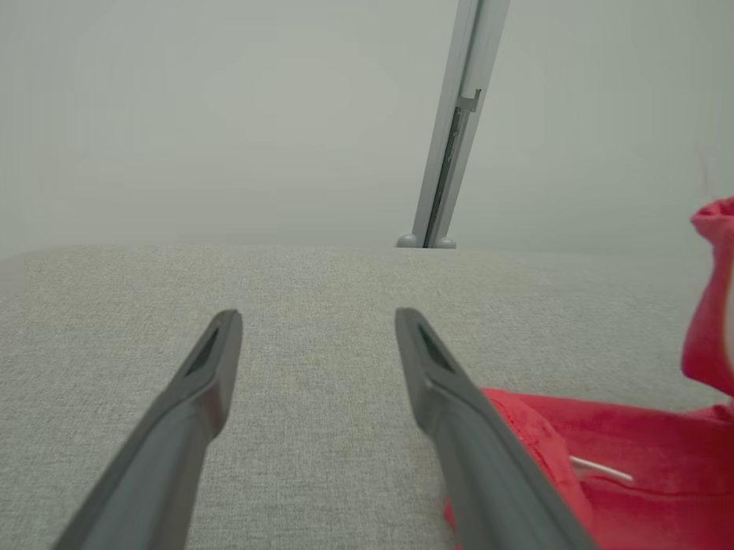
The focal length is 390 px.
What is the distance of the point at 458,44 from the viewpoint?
62.6 centimetres

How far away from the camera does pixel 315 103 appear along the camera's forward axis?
0.64 m

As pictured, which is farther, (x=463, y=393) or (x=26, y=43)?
(x=26, y=43)

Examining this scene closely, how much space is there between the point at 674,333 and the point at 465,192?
472 millimetres

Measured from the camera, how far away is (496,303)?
0.34 metres

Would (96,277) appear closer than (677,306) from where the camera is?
Yes

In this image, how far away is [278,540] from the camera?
0.15 metres

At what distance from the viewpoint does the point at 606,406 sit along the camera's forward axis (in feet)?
0.75

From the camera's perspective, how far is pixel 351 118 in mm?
656

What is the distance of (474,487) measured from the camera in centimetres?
6.2

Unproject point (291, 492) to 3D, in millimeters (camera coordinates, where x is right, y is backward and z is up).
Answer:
(-35, -173, -102)

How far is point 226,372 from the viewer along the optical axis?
0.08 m

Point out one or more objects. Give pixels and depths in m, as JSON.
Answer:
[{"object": "garment", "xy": [651, 481], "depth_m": 0.196}]

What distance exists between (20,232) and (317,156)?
22.85 inches

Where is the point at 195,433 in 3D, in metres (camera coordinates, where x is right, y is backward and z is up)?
(-0.033, -0.070, -0.030)

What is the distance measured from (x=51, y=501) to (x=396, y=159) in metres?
0.66

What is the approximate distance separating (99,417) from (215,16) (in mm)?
589

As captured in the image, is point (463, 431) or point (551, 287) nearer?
point (463, 431)
